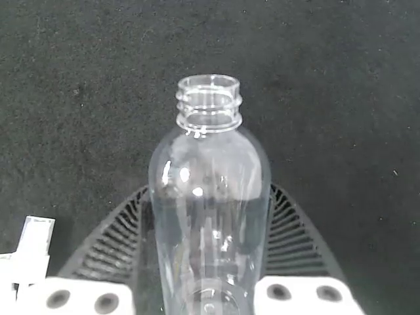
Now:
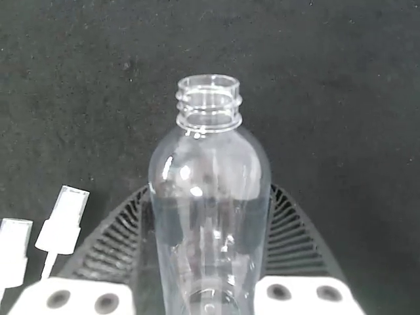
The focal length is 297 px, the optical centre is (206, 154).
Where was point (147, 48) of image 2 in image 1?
[95, 73]
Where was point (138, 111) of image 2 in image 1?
[92, 134]
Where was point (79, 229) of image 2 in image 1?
[48, 257]
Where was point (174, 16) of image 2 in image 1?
[117, 39]
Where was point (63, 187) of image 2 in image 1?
[27, 217]
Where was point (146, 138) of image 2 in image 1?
[102, 159]
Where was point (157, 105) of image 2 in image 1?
[110, 126]
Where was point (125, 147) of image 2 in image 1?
[83, 171]
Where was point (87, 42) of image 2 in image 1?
[36, 74]
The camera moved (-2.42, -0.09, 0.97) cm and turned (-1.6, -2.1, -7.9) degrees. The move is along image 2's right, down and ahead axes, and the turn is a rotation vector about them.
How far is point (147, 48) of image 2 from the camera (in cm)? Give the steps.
Match in image 1: (95, 73)
Lens distortion: small
Corrected for the turn = (95, 73) rotated by (1.6, 2.1, 7.9) degrees = (119, 51)
Disparity in x = 119 − 147 = -28 px
Pixels from centre = 119 − 206 = -87 px
Depth = (focal length × move right − pixels from centre × move ahead) ÷ disparity = (297 × (-2.42) − (-87) × 0.97) ÷ (-28) = (-718.74 − (-84.39)) ÷ (-28) = -634.35 ÷ (-28) = 22.7 cm
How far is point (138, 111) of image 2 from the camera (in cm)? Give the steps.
Match in image 1: (92, 134)
Lens distortion: small
Corrected for the turn = (92, 134) rotated by (1.6, 2.1, 7.9) degrees = (108, 111)
Disparity in x = 108 − 138 = -30 px
Pixels from centre = 108 − 206 = -98 px
Depth = (focal length × move right − pixels from centre × move ahead) ÷ disparity = (297 × (-2.42) − (-98) × 0.97) ÷ (-30) = (-718.74 − (-95.06)) ÷ (-30) = -623.68 ÷ (-30) = 20.8 cm
